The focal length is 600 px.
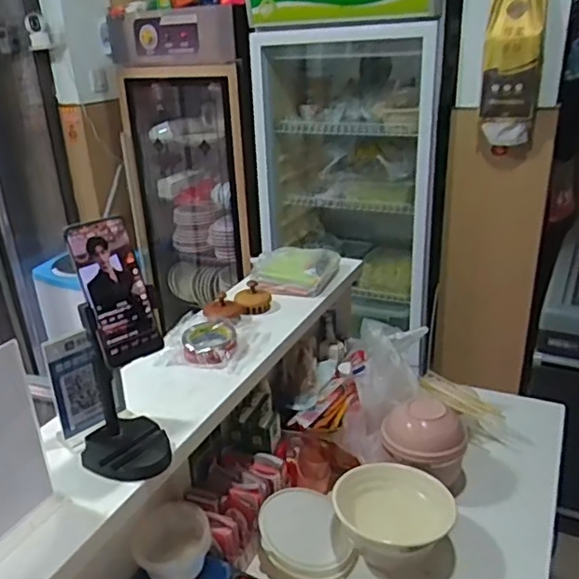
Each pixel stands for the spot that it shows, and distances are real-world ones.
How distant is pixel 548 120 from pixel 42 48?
186.9cm

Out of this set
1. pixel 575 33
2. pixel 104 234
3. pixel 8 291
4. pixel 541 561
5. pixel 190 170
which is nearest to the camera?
pixel 104 234

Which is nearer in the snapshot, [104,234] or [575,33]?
[104,234]

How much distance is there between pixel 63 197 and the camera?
8.939ft

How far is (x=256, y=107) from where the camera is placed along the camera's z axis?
2.031 meters

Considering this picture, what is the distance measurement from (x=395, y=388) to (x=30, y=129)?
84.40 inches

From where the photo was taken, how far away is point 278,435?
3.697 feet

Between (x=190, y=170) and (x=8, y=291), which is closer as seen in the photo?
(x=8, y=291)

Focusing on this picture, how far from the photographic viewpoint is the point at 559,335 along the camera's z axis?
5.807 feet

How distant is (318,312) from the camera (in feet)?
4.064

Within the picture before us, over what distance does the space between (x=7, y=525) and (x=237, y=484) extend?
0.455 metres

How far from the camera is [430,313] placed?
2.171m

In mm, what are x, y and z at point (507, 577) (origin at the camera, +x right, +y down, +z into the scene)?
(351, 465, 953)

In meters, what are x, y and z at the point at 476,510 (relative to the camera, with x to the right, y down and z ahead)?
(0.338, 0.400, 1.075)

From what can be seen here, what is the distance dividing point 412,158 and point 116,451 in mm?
1453

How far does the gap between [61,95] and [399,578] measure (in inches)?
91.07

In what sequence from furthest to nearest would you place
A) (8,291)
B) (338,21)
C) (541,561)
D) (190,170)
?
(190,170)
(8,291)
(338,21)
(541,561)

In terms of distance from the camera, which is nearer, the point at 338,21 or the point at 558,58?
the point at 558,58

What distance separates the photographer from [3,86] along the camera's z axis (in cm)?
253.0

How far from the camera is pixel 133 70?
2.435m

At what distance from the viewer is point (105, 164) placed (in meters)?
2.675

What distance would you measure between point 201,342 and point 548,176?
1.320 m

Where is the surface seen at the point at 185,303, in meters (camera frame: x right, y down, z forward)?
(-0.467, 0.067, 2.683)
